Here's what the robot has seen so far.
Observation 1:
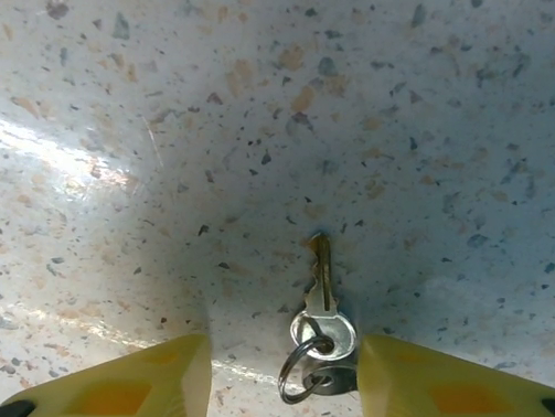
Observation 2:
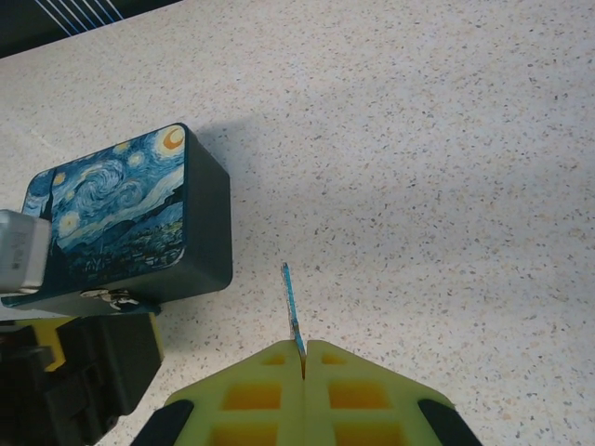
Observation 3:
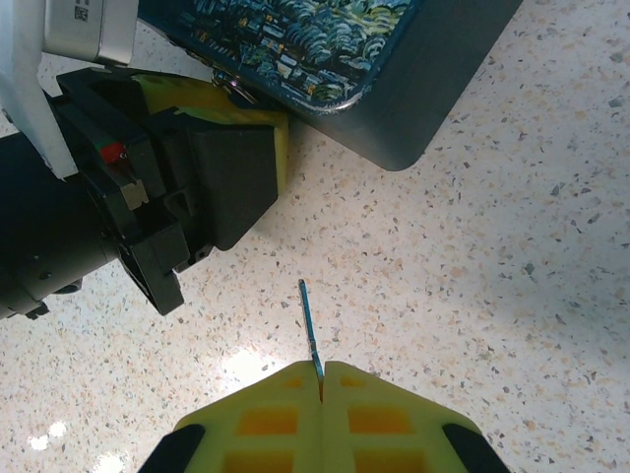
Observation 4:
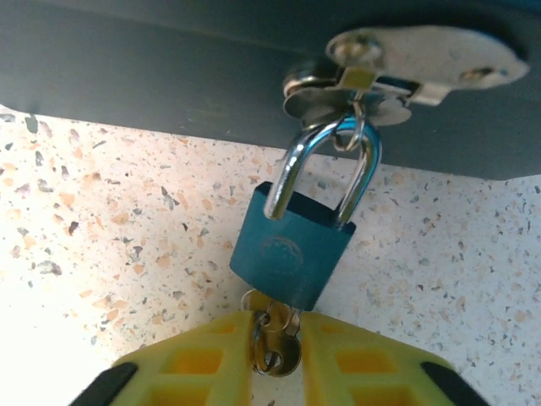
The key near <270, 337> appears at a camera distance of 9 cm.
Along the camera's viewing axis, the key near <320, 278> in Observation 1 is 9 cm out.
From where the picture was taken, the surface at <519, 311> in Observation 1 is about 10 cm away.
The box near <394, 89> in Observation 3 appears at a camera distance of 12 cm.
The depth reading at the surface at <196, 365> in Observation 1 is 8 cm.
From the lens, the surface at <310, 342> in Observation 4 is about 7 cm away.
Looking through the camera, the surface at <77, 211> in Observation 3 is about 13 cm away.
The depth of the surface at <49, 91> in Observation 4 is 8 cm.
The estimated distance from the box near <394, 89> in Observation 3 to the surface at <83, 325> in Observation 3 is 26 cm.
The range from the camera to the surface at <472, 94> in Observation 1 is 7 cm.
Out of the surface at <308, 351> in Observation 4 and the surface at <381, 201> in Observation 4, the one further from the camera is the surface at <381, 201> in Observation 4.
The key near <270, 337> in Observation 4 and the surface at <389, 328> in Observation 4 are 4 cm apart.
